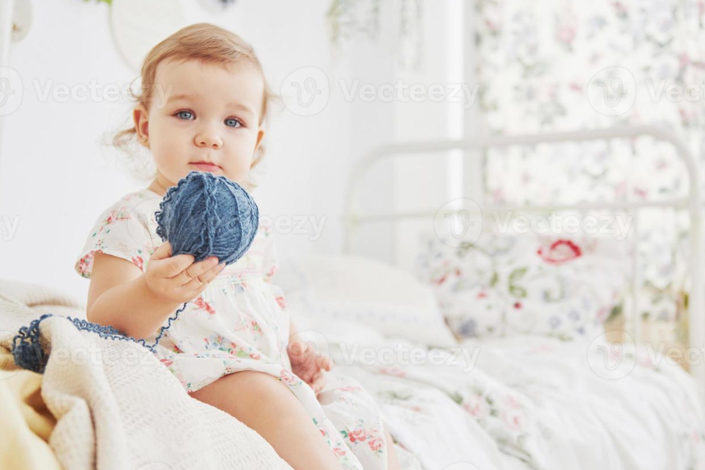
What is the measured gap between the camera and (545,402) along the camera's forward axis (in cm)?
134

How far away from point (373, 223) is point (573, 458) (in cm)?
170

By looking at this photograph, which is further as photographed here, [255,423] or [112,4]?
[112,4]

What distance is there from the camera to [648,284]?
8.36ft

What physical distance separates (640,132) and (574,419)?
1.08 meters

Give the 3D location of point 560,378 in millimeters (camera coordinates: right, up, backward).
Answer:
(407, -282, -1511)

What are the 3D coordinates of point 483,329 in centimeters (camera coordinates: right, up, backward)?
(36, -26, -211)

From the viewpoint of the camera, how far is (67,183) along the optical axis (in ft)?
5.75

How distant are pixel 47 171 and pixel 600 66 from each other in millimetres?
1876

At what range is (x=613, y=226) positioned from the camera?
2543 mm

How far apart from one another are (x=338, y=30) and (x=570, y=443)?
1795 mm

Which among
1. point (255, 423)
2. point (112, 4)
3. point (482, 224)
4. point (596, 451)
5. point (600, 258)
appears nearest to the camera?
point (255, 423)

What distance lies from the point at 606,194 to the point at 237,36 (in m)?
1.95

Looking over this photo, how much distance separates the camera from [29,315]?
3.16 ft

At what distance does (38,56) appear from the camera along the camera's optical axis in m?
1.67

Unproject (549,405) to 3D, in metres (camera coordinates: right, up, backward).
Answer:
(0.34, -0.29, -1.33)

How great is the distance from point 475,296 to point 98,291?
1490mm

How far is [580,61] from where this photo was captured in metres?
2.71

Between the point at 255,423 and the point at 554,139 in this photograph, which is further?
the point at 554,139

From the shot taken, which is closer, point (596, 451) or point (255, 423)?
point (255, 423)

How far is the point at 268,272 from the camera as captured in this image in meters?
1.07

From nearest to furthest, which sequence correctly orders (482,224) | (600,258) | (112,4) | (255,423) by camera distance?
(255,423)
(112,4)
(600,258)
(482,224)

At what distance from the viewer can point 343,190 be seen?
2.90 metres
